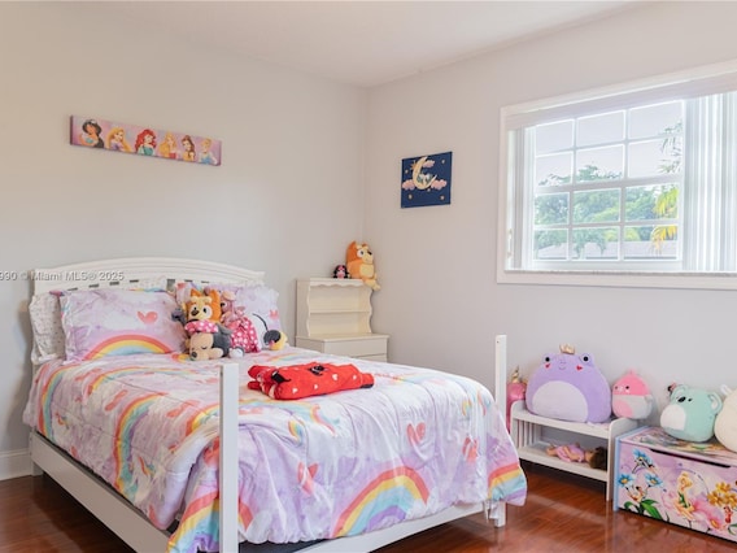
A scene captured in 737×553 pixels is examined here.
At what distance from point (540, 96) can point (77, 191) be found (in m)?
2.69

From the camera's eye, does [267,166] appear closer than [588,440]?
No

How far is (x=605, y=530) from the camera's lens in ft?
8.42

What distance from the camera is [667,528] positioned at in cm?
259

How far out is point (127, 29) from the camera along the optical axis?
346 cm

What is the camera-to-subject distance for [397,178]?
445 cm

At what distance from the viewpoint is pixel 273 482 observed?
1.80 meters

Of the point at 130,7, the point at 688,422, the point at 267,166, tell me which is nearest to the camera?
the point at 688,422

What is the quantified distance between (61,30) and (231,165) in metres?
1.19

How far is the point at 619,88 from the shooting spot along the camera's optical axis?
126 inches

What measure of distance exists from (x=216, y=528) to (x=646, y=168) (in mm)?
2742

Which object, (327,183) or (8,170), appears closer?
(8,170)

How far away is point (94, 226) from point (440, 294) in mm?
2200

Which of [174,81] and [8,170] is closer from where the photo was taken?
[8,170]

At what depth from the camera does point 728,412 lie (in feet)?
8.68

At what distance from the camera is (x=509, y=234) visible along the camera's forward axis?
3741 mm

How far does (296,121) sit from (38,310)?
6.95 feet

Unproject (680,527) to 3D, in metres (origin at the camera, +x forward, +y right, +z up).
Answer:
(2.61, 1.36, -1.09)

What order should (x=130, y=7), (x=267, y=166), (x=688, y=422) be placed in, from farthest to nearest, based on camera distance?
(x=267, y=166), (x=130, y=7), (x=688, y=422)

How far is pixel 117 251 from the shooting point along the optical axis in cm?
344

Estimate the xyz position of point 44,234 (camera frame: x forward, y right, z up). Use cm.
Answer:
(319, -171, 22)

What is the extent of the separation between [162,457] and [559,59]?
117 inches

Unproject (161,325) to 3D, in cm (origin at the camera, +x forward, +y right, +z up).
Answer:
(320, -110, -26)
